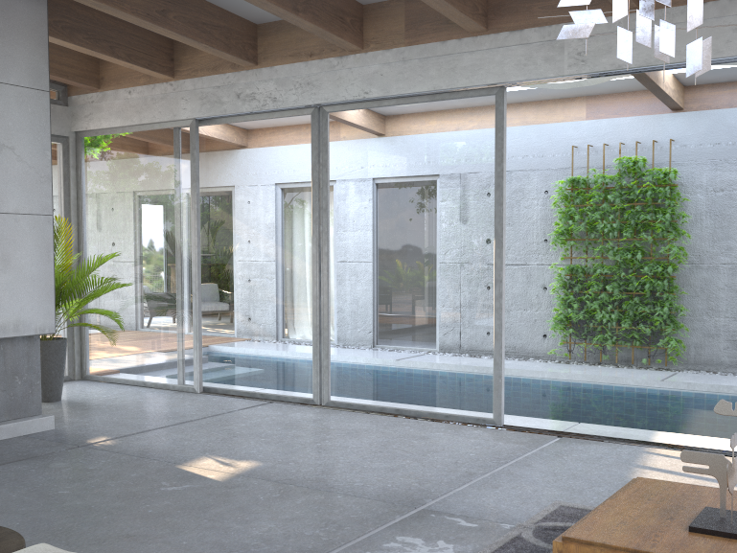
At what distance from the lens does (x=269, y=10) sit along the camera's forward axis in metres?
6.45

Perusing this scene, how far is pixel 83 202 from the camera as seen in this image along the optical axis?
31.2 feet

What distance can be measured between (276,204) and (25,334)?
8.34 feet

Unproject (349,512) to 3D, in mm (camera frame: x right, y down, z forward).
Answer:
(-105, 1288, 4607)

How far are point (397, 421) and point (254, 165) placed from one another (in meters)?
2.87

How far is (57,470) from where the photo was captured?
5.59 m

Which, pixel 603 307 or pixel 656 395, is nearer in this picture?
pixel 656 395

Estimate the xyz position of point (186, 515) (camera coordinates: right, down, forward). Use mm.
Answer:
(-983, 1289, 4589)

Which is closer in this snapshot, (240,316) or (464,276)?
(464,276)

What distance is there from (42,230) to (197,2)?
2.31 meters

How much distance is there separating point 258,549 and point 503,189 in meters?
3.76

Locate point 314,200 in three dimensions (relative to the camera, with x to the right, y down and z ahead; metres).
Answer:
(-0.49, -0.69, 7.83)

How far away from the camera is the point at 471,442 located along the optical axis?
629 cm

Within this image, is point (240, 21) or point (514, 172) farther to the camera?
point (514, 172)

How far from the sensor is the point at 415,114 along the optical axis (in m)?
7.23

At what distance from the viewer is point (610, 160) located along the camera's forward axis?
10.5 meters

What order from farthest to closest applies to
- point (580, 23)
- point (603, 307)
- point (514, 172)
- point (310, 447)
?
point (514, 172), point (603, 307), point (310, 447), point (580, 23)

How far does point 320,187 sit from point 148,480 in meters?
3.38

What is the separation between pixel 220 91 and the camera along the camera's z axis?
8.26 metres

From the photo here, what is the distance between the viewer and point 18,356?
6782 millimetres

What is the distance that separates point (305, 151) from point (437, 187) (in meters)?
1.44

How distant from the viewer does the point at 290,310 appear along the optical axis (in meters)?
8.03

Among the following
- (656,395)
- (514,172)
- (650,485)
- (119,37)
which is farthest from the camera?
(514,172)
